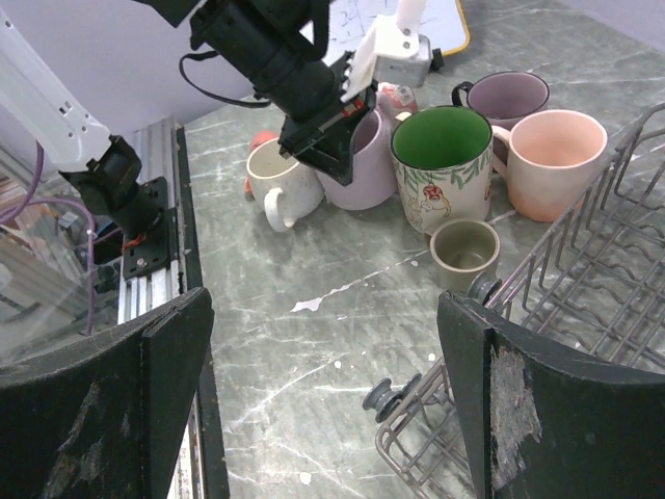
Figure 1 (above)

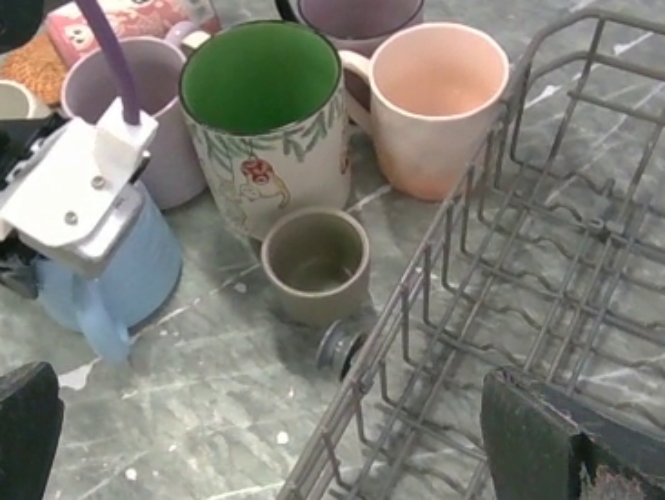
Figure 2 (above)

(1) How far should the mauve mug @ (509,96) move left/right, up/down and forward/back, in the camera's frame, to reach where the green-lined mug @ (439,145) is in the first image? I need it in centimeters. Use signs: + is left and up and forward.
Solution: 9.3, -6.7, -2.5
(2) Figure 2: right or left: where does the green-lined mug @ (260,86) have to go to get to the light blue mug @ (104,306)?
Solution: left
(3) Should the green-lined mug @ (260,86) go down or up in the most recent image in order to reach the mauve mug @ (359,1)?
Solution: up
